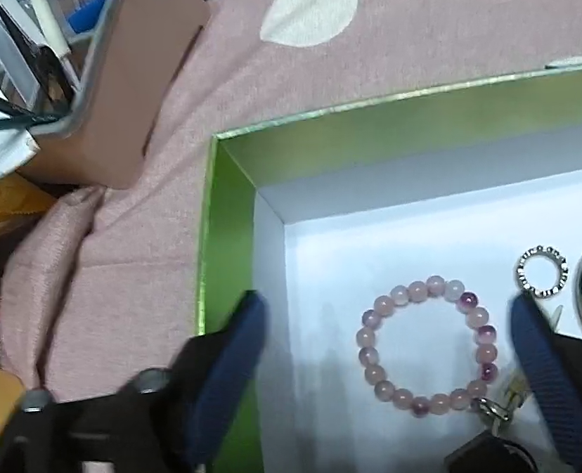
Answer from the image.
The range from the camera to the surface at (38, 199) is 0.261 meters.
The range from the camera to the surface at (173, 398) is 0.082 meters.
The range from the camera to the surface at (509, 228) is 0.170 meters.
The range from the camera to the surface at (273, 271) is 0.182 meters.
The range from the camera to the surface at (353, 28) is 0.250 meters.
